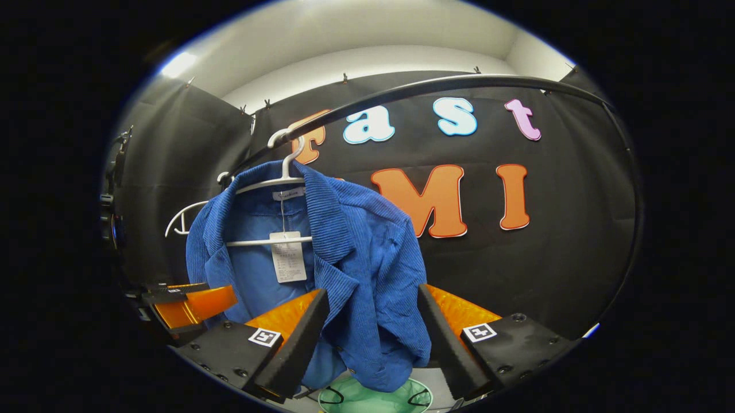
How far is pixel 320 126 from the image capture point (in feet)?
0.750

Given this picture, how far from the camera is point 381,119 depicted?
747 millimetres

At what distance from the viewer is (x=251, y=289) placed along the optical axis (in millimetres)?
241

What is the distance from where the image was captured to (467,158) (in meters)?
0.656

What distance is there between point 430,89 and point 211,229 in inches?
13.66

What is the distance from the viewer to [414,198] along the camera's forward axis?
0.702 m

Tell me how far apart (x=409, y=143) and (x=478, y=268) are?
661 millimetres

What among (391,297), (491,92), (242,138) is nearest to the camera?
(391,297)

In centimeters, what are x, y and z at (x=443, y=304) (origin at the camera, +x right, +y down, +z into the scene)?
(4.9, 7.1, 10.1)

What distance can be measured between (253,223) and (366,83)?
0.972m

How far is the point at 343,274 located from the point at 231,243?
189 millimetres

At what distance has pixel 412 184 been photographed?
70.6 cm

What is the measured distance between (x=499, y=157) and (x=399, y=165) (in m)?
0.454

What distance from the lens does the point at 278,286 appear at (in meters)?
0.264

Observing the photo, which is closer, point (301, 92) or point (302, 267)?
point (302, 267)

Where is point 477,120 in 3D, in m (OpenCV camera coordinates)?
(0.494, -0.469, 0.642)

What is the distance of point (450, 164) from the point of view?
26.49 inches

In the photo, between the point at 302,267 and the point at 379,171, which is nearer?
the point at 302,267

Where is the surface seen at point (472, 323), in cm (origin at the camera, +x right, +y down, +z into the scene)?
(5.7, 7.0, 7.1)

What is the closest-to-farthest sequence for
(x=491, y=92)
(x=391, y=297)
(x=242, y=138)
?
(x=391, y=297) < (x=491, y=92) < (x=242, y=138)

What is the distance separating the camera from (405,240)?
30.8cm

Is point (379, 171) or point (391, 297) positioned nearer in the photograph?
point (391, 297)

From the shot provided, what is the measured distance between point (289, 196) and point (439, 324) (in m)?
0.274
